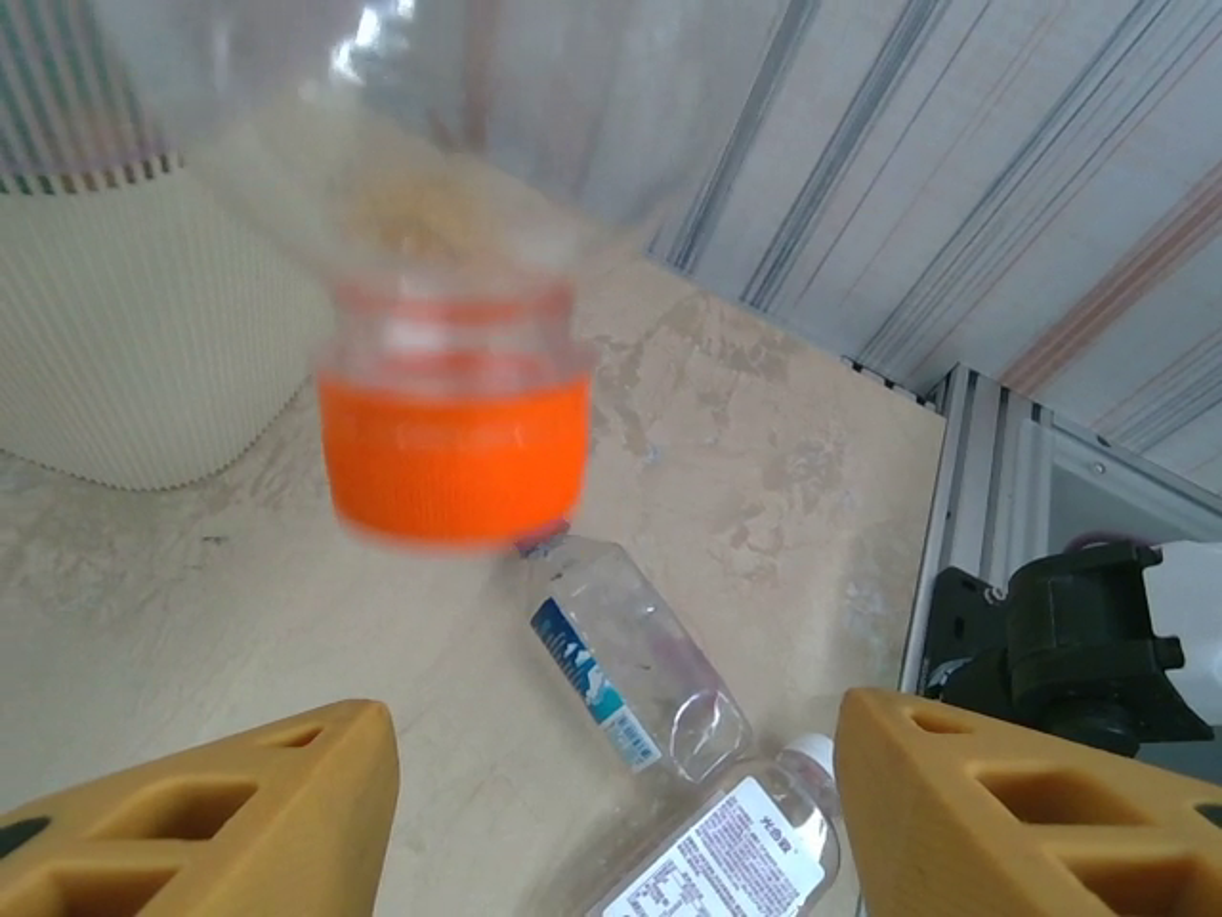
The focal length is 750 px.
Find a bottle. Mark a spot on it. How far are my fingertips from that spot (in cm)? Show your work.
Where the fingertips would meet: at (609, 725), depth ≈ 9.4 cm
Bottle: at (613, 635), depth ≈ 35.7 cm
Ahead = object depth - fingertip depth = 35.7 - 9.4 = 26.3 cm
Right of the fingertips ≈ 0.4 cm
Down from the fingertips ≈ 5.3 cm
Total distance = sqrt(ahead^2 + right^2 + down^2) = sqrt(26.3^2 + 0.4^2 + 5.3^2) = 26.8 cm
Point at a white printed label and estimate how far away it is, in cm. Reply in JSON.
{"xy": [739, 864], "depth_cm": 32.4}
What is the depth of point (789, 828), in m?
0.335
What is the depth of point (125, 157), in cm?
23.2
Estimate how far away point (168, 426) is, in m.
0.348
